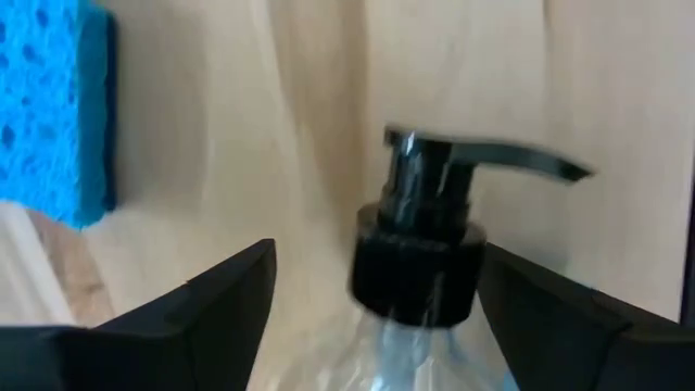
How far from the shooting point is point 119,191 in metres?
0.116

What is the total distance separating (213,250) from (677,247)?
16.9 centimetres

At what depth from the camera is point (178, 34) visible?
0.342 ft

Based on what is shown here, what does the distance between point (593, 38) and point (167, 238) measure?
0.153m

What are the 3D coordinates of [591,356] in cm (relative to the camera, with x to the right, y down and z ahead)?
(4.4, 2.9, 6.3)

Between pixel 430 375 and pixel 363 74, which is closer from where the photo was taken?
pixel 363 74

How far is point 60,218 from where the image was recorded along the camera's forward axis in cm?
9.9

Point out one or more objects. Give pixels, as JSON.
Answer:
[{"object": "clear pump bottle", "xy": [418, 272]}]

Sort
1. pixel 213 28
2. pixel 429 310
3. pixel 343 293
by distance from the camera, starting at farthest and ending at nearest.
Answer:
pixel 343 293
pixel 213 28
pixel 429 310

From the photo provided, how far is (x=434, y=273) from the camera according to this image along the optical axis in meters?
0.074

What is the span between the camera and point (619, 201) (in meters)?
0.123

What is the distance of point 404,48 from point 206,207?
82 millimetres

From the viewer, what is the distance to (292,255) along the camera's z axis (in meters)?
0.125

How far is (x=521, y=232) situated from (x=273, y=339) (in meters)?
0.100

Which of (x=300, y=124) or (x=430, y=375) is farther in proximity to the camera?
(x=430, y=375)

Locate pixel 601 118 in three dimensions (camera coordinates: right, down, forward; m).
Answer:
(0.083, -0.026, 0.115)

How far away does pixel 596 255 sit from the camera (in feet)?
0.423

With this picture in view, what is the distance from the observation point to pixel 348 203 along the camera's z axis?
0.120 m
